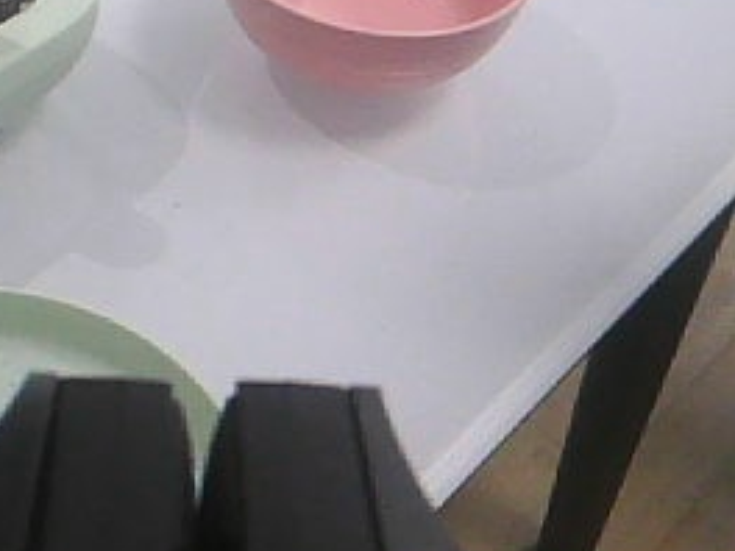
Judge whether the spot at pixel x=421, y=182 lies more than 100 cm away from the camera. -> No.
Not the pixel distance, the real one: how far is the spot at pixel x=377, y=204 from the spot at pixel x=341, y=441 in cm? Just the number. -> 43.3
please estimate depth for the spot at pixel x=357, y=154
[cm] Just the number. -> 55.3
Range to the spot at pixel x=714, y=404 in cm? Just the number. -> 154.0
Find the depth of the spot at pixel x=491, y=76. [cm] Just the number. -> 60.1
closer one? the spot at pixel x=207, y=318 / the spot at pixel x=341, y=441 -> spot at pixel x=341, y=441
Guess how far the spot at pixel x=377, y=204 is from the lens. [cm] Just the number. -> 53.6
Distance of the spot at pixel x=714, y=404 relative to the spot at pixel x=207, y=318 in cm? Just the number. -> 114.5
